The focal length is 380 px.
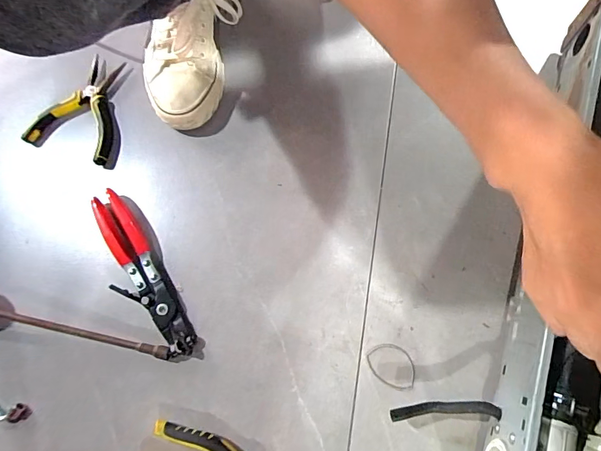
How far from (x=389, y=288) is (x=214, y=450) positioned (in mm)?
246

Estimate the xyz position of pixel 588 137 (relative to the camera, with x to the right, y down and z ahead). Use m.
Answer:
(0.141, -0.043, 0.176)

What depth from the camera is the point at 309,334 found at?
0.42 metres

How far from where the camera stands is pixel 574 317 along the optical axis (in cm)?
19.5

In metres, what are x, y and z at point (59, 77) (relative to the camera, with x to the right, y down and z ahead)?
(-0.361, -0.224, 0.607)

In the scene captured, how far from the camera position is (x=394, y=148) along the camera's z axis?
0.47 m

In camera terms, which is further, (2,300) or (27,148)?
(27,148)

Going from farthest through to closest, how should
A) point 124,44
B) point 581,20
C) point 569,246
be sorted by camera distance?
point 124,44 → point 581,20 → point 569,246

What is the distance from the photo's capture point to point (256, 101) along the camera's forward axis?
1.656 feet

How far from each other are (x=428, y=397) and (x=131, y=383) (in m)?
0.31

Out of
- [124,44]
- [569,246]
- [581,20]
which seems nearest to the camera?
[569,246]

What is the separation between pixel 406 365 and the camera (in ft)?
1.33

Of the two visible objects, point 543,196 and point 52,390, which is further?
point 52,390

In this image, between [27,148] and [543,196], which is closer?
[543,196]

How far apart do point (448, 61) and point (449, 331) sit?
30.5 centimetres

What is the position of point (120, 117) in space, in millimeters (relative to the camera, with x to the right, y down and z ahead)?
(-229, -138, 510)

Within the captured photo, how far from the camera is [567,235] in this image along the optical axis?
0.18 metres

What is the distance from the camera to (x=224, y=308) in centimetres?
44.2

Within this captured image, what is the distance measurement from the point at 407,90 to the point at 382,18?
277 millimetres

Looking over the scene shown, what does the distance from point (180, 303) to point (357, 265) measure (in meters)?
0.20

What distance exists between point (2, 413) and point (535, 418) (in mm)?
494

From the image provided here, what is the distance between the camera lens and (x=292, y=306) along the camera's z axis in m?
0.44

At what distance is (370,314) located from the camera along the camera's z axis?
0.42 meters
